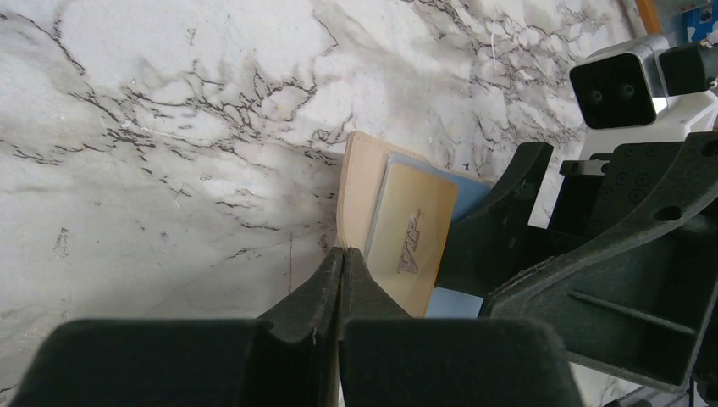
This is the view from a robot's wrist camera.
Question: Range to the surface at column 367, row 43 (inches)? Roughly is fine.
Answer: Approx. 8 inches

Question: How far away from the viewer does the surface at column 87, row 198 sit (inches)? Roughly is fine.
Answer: Approx. 5 inches

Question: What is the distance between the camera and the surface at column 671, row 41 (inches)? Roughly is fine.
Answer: Approx. 19 inches

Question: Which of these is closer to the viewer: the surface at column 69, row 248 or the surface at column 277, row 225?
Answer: The surface at column 69, row 248

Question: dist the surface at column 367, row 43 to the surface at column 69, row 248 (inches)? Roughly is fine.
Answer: Approx. 6 inches

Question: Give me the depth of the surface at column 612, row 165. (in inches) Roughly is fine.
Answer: Approx. 7 inches

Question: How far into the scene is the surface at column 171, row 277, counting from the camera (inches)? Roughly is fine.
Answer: Approx. 5 inches

